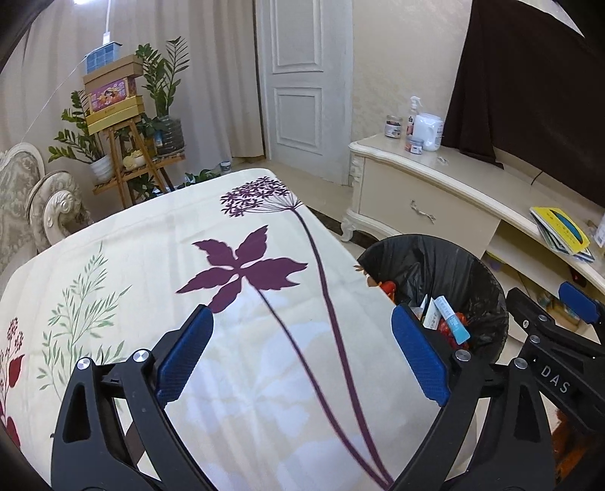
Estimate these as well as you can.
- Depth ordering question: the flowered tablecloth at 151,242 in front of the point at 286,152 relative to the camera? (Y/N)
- Y
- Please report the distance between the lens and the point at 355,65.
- 1.114 m
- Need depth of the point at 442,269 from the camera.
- 0.365 m
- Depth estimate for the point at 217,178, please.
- 0.416 m
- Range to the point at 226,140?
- 1.829 m
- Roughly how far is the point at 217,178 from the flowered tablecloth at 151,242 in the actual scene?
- 0.191 m
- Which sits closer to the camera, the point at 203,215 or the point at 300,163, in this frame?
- the point at 203,215
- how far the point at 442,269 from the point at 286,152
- 1.837 m
